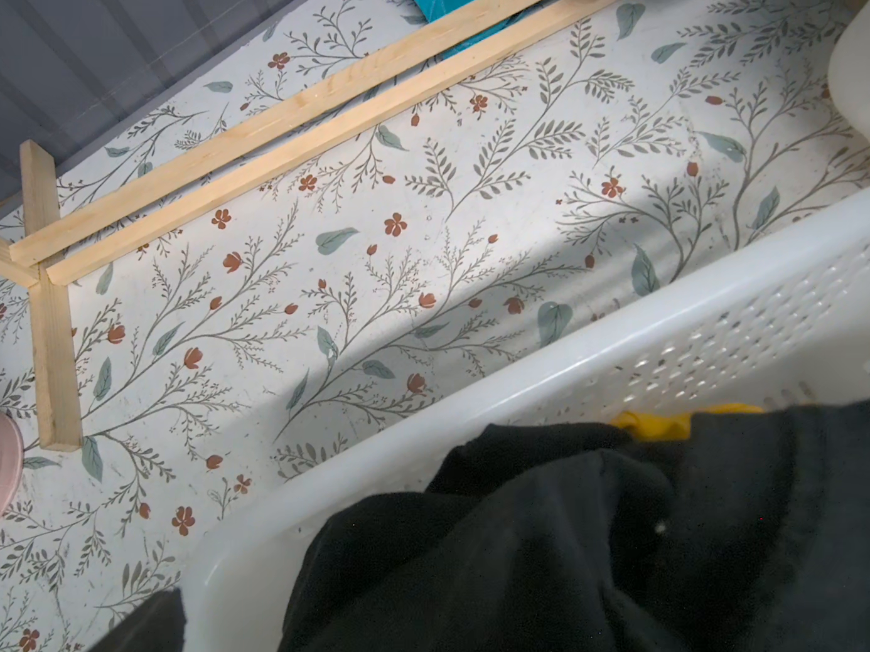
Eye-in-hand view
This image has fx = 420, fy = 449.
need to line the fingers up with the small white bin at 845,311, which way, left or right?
I'm going with right.
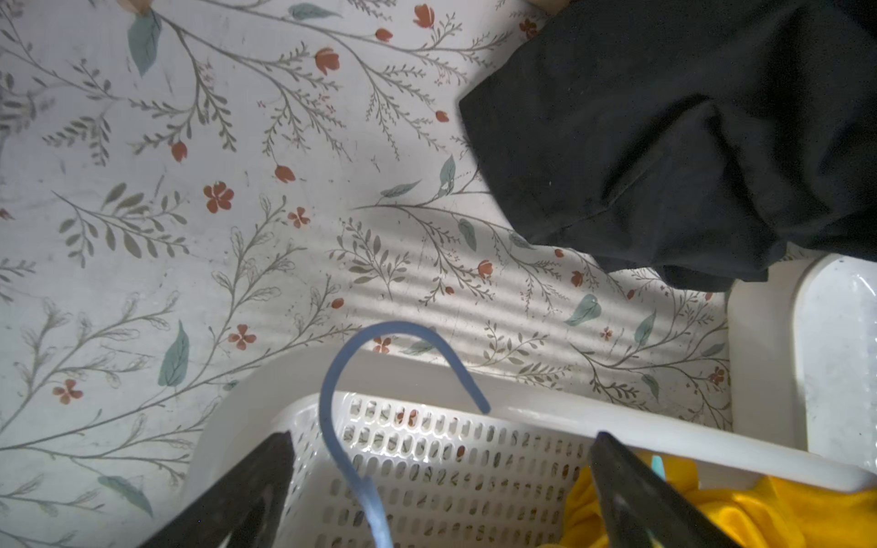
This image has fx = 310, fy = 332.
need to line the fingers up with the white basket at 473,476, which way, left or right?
I'm going with right.
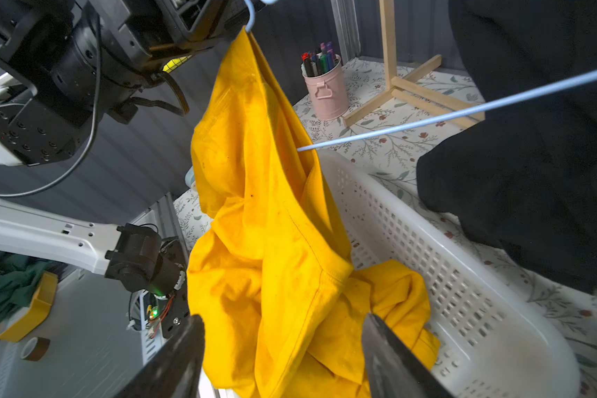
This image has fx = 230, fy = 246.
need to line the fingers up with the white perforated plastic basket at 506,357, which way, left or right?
I'm going with right.
